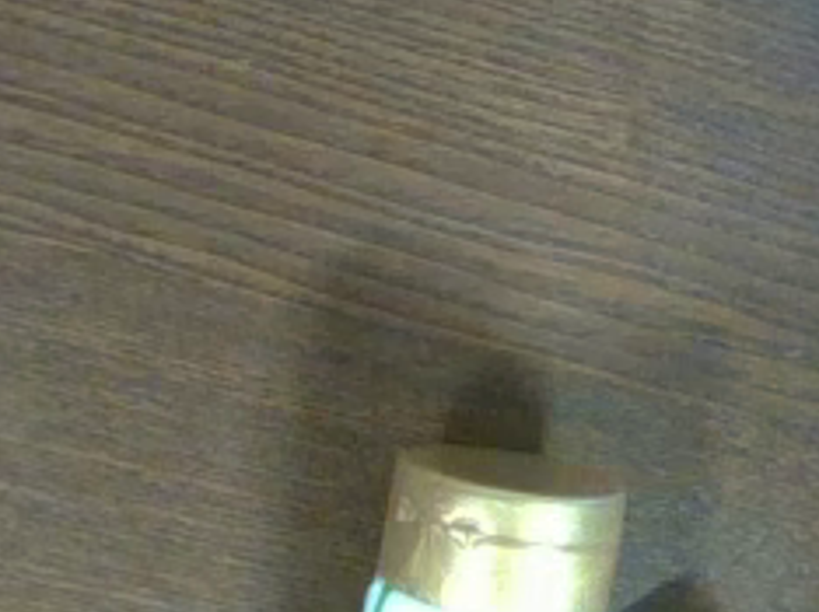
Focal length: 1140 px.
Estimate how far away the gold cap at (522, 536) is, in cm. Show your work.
Actual size: about 4.5 cm
Edge pixels: (389, 517), (618, 551)
Apparent size = sqrt((618 - 389)^2 + (551 - 517)^2) = 232 px
Distance = focal length * actual size / apparent size = 1140 * 4.5 / 232 = 22.1 cm
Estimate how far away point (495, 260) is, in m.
0.258
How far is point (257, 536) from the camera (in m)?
0.260
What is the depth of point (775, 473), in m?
0.266
